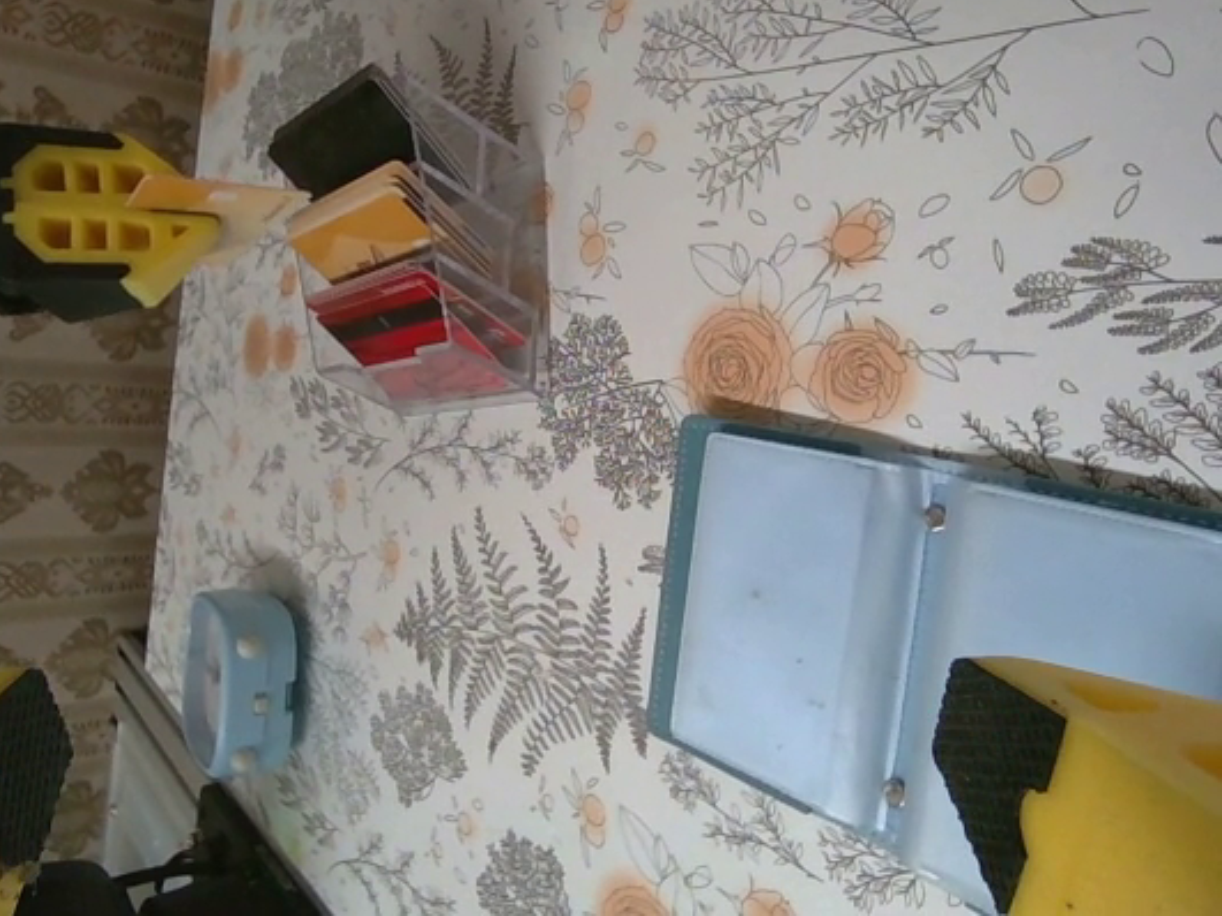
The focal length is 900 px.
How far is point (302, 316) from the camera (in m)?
0.514
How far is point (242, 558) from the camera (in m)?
0.562
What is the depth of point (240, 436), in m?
0.573
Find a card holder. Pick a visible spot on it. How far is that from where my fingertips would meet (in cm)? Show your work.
Where the fingertips would meet: pixel (503, 705), depth ~ 9.3 cm
Card holder: pixel (831, 617), depth ~ 23.9 cm
Ahead = object depth - fingertip depth = 23.9 - 9.3 = 14.6 cm
Right of the fingertips ~ 8.9 cm
Down from the fingertips ~ 3.2 cm
Total distance = sqrt(ahead**2 + right**2 + down**2) = sqrt(14.6**2 + 8.9**2 + 3.2**2) = 17.4 cm
